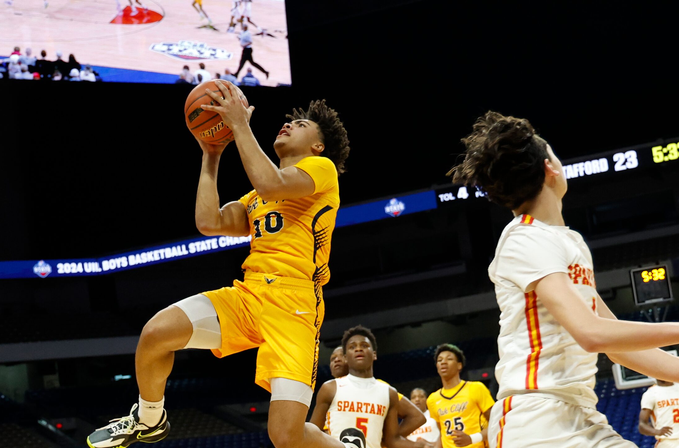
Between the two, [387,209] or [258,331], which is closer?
[258,331]

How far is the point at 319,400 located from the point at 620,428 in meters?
13.5

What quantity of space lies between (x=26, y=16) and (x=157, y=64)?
3.44 metres

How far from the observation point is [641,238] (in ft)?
92.8

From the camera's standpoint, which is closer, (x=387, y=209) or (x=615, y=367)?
(x=615, y=367)

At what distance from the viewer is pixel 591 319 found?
294 cm

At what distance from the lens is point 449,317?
29.7 metres

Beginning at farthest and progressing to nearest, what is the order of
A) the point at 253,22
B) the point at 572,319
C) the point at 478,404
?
the point at 253,22
the point at 478,404
the point at 572,319

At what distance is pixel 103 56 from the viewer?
22196 mm

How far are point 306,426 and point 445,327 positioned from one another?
88.6ft

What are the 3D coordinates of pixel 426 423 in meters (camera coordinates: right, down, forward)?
(1.12, 2.56, 11.15)

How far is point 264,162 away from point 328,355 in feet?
87.4

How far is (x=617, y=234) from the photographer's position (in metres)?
28.9

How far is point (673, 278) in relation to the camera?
2619 cm

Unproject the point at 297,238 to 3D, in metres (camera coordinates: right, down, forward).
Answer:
(-0.25, 0.09, 5.11)

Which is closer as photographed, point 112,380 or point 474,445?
point 474,445

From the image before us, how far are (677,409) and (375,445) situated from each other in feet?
15.6

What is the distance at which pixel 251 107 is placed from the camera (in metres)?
5.00

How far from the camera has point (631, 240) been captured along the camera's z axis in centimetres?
2829

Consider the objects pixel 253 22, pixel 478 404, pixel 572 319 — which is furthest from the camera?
pixel 253 22

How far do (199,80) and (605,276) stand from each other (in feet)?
43.7

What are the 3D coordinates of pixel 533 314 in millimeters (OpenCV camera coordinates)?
(716, 335, 3227)

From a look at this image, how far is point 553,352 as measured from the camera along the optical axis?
3198mm
